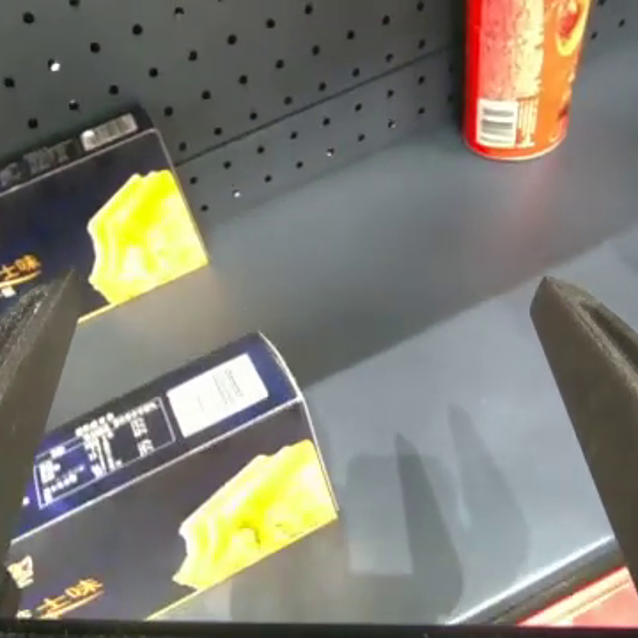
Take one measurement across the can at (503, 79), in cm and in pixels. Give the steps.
True size ≈ 6.4 cm
Edge pixels: (466, 78), (572, 81)
Size in pixels = √((572 − 466)² + (81 − 78)²) = 106 px
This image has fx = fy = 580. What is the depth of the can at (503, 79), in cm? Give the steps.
Distance = focal length × true size ÷ size in pixels = 580 × 6.4 ÷ 106 = 35.0 cm
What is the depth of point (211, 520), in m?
0.223
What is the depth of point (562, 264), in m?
0.335
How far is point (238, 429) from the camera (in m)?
0.191
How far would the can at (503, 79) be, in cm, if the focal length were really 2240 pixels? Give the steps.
Distance = focal length × true size ÷ size in pixels = 2240 × 6.4 ÷ 106 = 135.2 cm
